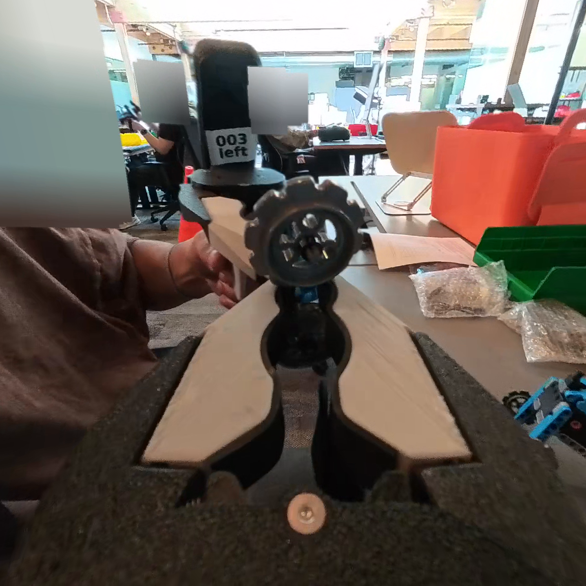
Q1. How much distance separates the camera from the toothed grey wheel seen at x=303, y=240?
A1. It's about 10.5 cm away.

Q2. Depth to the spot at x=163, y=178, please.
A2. Close to 340.1 cm.

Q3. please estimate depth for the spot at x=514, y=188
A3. Close to 67.8 cm.

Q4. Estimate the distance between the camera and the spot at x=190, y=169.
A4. Somewhere near 228.7 cm.

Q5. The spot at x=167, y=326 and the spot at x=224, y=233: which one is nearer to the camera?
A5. The spot at x=224, y=233 is nearer.

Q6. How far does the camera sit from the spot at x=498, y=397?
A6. Its depth is about 40.4 cm.

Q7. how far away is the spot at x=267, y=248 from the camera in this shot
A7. Around 10.1 cm.

